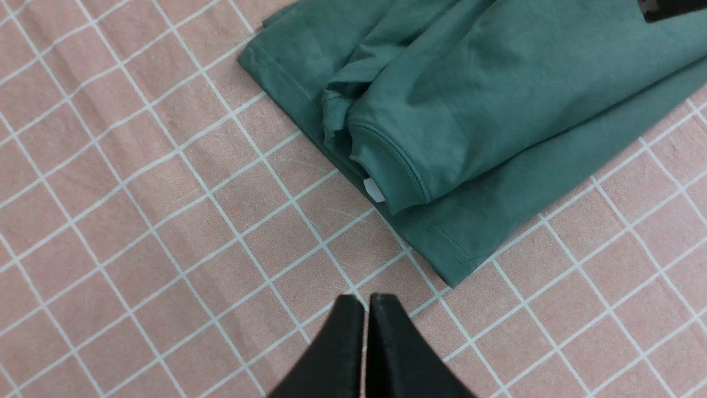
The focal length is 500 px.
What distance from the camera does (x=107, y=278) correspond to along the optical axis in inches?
14.12

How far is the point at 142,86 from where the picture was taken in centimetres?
37.3

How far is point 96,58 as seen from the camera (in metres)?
0.374

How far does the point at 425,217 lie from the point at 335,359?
0.873 ft

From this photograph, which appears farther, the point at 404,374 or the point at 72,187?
the point at 72,187

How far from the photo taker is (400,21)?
36.2 centimetres

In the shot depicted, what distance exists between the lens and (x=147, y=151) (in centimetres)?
36.6

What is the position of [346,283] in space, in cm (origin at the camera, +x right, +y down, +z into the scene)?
(-0.7, 5.6, 35.9)

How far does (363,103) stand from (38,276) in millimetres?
262

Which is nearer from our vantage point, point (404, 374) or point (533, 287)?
point (404, 374)

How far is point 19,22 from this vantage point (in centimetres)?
37.7

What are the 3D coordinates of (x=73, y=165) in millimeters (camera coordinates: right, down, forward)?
(-206, -30, 367)

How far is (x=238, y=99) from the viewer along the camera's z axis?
372 mm

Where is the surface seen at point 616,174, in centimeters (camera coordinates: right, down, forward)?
(19.1, -2.3, 36.7)

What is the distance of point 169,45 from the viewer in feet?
1.232

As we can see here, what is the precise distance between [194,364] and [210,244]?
0.279 feet

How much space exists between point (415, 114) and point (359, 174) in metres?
0.057

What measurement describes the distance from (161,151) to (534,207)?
267mm

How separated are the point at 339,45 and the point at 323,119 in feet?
0.204

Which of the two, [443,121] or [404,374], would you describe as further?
[443,121]

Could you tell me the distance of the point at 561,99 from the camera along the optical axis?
32.1cm
